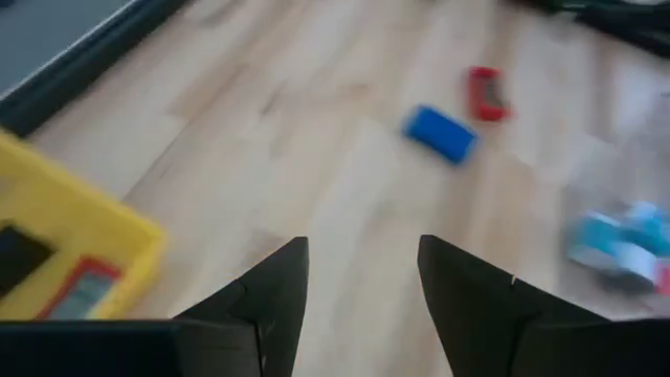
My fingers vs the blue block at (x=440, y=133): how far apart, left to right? right 9 centimeters
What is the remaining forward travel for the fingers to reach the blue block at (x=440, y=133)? 22 centimeters
